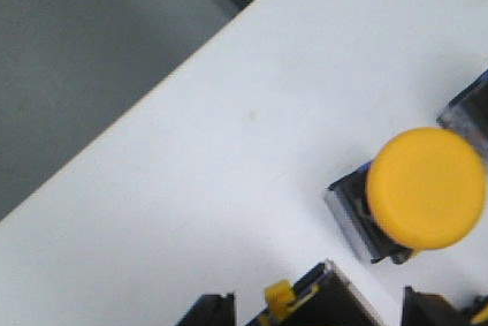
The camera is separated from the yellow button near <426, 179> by 0.174 m.
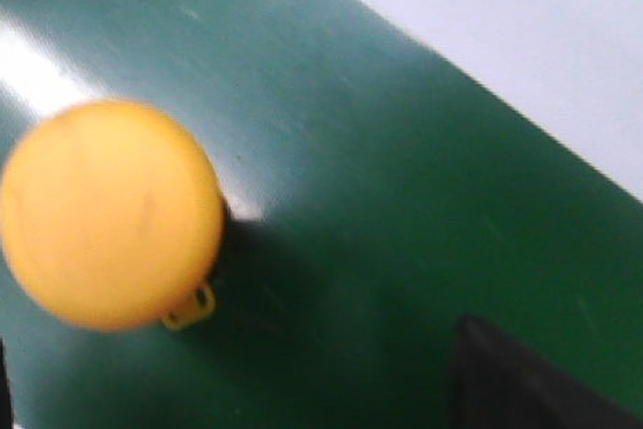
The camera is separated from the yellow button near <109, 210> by 0.109 m.
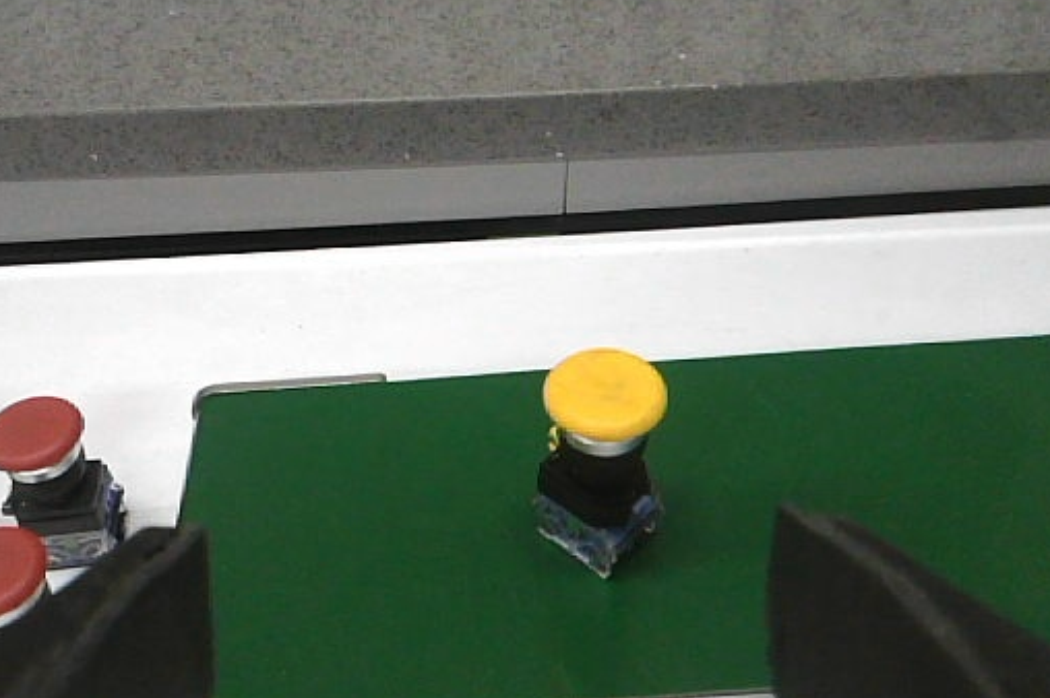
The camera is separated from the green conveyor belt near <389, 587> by 0.348 m.
